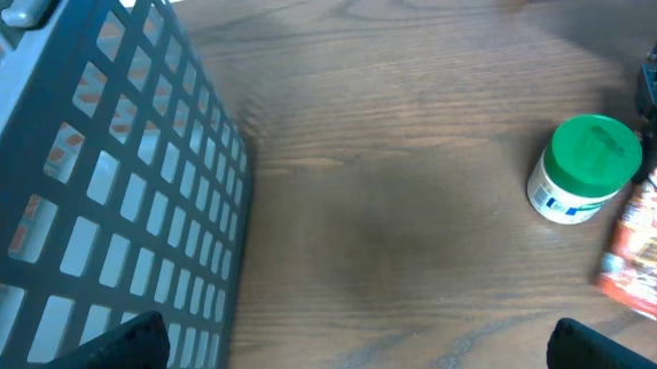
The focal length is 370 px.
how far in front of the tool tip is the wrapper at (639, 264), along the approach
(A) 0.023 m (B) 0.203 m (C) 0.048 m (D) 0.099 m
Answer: (B) 0.203 m
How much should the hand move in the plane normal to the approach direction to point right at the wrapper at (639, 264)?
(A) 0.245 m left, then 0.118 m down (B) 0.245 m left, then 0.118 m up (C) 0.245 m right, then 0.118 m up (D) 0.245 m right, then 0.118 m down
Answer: (D) 0.245 m right, then 0.118 m down
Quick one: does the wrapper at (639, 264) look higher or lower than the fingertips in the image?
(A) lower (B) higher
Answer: (B) higher
